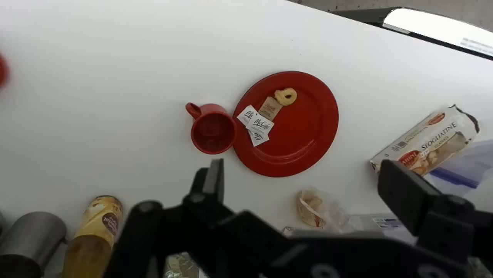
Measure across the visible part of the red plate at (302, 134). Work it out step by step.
Physical size ≈ 25.0 cm
Edge pixels: (285, 71), (285, 176)
Size in the image = 176 - 71 = 105 px
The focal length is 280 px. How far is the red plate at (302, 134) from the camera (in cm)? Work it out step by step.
Distance from the camera = focal length × physical size / size in the image = 280 × 25.0 / 105 = 66.7 cm
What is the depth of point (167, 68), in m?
0.57
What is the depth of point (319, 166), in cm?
72.2
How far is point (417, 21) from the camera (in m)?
0.70
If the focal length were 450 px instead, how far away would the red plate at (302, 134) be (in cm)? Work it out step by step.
Distance from the camera = focal length × physical size / size in the image = 450 × 25.0 / 105 = 107.1 cm
